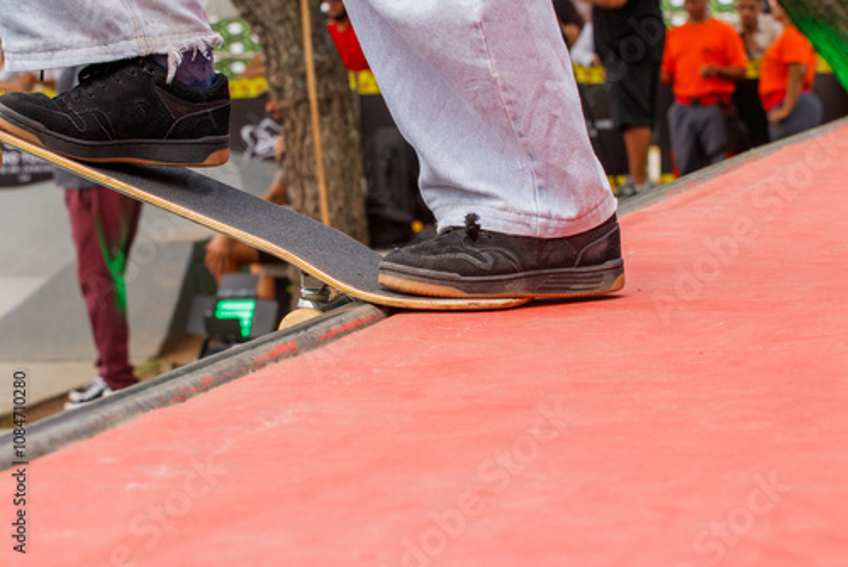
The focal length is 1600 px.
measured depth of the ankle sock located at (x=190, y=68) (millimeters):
1986
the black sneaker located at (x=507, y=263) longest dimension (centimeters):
28
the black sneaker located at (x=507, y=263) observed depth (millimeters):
1835
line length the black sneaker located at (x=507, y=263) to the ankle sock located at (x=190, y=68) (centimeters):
48
